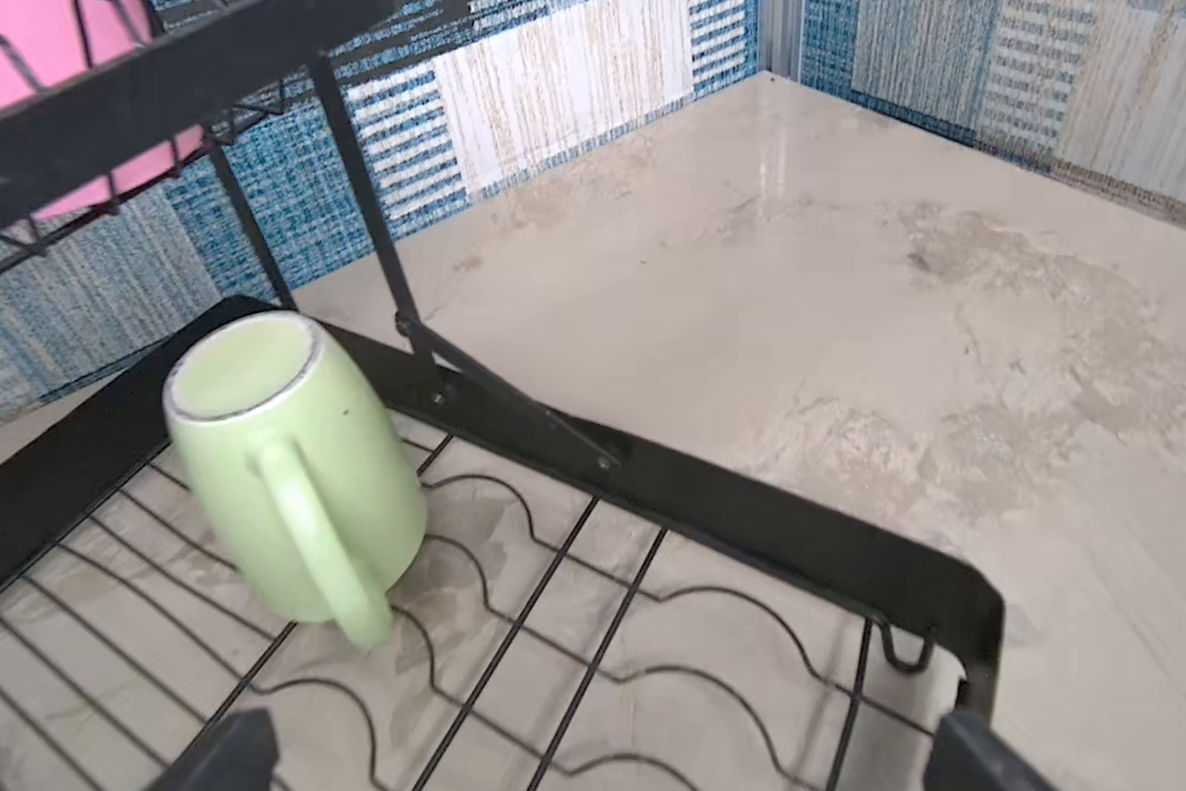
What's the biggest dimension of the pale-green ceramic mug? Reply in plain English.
At full length, the pale-green ceramic mug measures close to 12.7 centimetres.
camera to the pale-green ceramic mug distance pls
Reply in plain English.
The distance between the lens and the pale-green ceramic mug is 25.0 centimetres.
